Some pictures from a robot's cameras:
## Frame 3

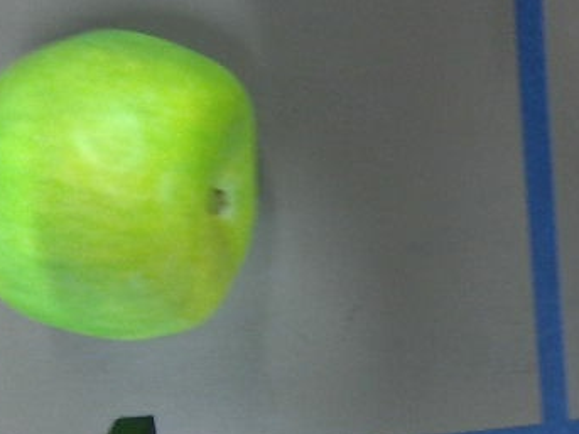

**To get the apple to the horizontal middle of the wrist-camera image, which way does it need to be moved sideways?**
right

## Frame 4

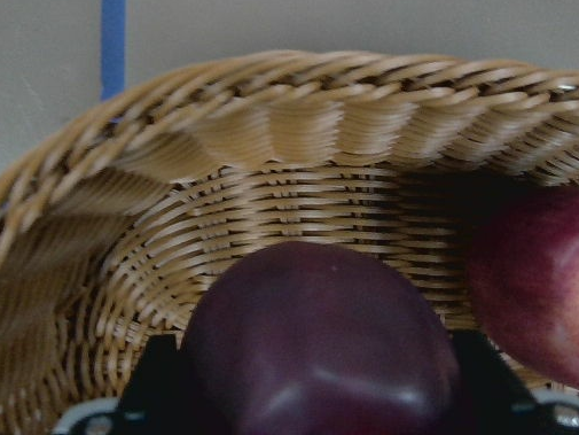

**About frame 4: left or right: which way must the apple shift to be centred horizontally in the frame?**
left

